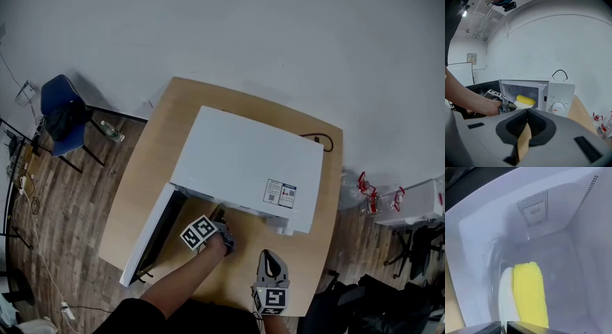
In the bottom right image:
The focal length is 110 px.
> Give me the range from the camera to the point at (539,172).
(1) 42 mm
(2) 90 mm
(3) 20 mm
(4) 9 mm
(2) 90 mm
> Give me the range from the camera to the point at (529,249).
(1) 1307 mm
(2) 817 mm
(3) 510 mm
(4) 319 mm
(4) 319 mm
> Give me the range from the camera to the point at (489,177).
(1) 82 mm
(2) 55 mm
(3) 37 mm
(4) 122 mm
(1) 82 mm
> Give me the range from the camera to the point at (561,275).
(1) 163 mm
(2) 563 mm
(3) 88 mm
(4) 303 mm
(4) 303 mm
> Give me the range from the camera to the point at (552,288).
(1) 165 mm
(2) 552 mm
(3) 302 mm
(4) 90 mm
(3) 302 mm
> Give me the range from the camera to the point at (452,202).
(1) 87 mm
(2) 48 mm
(1) 87 mm
